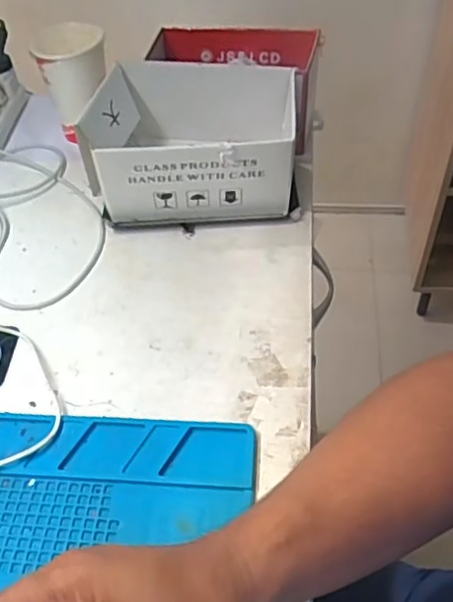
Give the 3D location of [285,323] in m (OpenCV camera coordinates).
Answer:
(0.049, 0.019, 0.529)

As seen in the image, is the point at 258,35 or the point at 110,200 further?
the point at 258,35

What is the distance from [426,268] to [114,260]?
40.07 inches

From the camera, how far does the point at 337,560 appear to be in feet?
1.122

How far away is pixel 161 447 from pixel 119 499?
4.7cm

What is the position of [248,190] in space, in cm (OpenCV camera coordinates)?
(1.9, -10.3, 59.5)

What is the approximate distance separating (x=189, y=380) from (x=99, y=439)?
0.084m

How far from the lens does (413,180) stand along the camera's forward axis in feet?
5.662

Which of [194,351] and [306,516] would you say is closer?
[306,516]

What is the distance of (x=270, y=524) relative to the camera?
1.094 ft

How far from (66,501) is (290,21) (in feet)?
4.477

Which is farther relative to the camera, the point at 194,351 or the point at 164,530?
the point at 194,351

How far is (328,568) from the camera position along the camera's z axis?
34.1cm

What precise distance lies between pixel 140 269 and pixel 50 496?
234mm

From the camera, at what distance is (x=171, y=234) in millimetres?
614

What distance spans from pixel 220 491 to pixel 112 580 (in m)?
0.147

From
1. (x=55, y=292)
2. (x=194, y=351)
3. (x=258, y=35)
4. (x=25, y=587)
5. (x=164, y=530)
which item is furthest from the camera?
(x=258, y=35)

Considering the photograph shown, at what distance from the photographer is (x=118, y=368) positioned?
500 millimetres

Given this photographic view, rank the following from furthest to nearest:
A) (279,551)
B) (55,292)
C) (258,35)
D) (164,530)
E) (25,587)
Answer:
(258,35)
(55,292)
(164,530)
(279,551)
(25,587)

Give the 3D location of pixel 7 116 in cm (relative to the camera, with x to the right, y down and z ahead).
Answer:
(-27.9, -23.4, 79.0)

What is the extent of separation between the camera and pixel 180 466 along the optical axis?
1.415 feet

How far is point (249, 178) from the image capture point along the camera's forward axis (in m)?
0.581

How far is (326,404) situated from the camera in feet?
5.083
